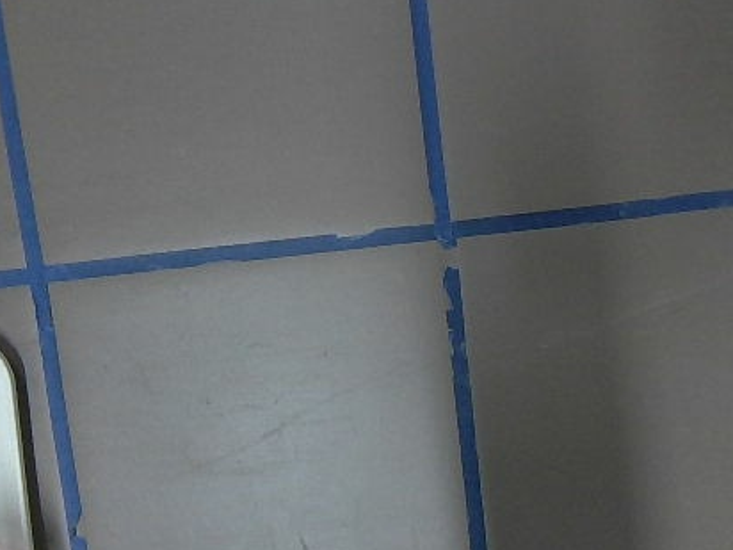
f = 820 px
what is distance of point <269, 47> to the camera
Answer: approximately 483 millimeters
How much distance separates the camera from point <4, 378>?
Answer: approximately 496 millimeters
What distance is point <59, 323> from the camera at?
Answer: approximately 499 millimeters
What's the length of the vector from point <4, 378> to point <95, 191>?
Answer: approximately 122 millimeters
